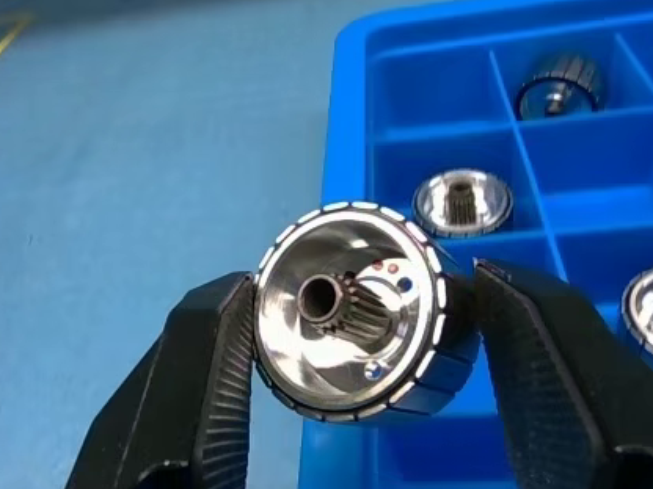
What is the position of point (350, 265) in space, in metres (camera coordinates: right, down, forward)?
(0.004, 0.004, 0.109)

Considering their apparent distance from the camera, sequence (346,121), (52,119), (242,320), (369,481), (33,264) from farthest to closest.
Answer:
(52,119) → (33,264) → (346,121) → (369,481) → (242,320)

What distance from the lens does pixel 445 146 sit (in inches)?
8.79

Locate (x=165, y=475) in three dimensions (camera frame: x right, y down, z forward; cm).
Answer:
(-1.7, 2.4, 6.5)

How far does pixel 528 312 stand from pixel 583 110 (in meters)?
0.183

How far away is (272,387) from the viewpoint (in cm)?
10.3

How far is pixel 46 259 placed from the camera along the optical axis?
27.3 centimetres

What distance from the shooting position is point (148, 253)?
0.266m

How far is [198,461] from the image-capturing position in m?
0.065

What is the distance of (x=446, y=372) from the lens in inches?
3.93

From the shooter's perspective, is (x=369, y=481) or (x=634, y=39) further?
(x=634, y=39)

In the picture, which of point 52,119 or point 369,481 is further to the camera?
point 52,119

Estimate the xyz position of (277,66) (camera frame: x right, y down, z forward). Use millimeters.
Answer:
(-29, -104, 354)

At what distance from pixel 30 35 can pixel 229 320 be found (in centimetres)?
44.5

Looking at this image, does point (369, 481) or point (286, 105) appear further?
point (286, 105)

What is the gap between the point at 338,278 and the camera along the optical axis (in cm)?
10.4

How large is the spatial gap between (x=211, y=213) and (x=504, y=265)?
19.7 centimetres

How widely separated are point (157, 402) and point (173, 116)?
285 millimetres

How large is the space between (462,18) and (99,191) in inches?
7.34

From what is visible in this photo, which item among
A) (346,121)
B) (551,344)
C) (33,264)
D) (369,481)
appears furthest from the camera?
(33,264)

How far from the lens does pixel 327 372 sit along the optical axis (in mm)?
102

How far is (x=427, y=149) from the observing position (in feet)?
0.737

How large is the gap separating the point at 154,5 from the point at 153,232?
0.243 meters
